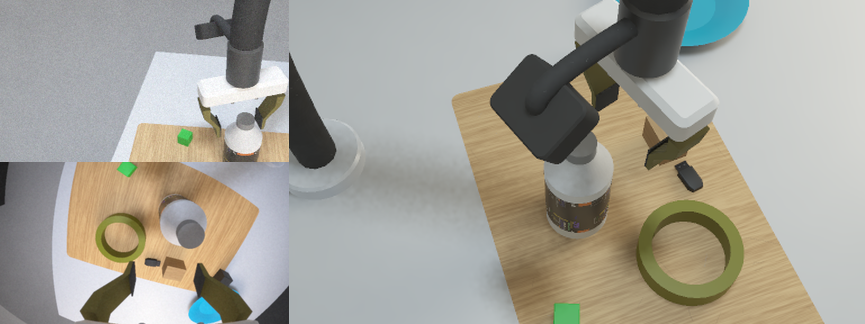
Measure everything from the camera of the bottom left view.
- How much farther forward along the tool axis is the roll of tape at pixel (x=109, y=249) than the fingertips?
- Approximately 13.8 centimetres
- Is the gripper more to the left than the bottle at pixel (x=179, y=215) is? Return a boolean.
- True
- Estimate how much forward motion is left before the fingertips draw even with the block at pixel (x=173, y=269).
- Approximately 11.6 centimetres
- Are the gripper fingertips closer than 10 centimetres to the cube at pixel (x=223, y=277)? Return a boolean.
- False
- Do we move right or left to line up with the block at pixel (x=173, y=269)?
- Right
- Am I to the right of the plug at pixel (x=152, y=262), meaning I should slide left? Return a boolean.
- True
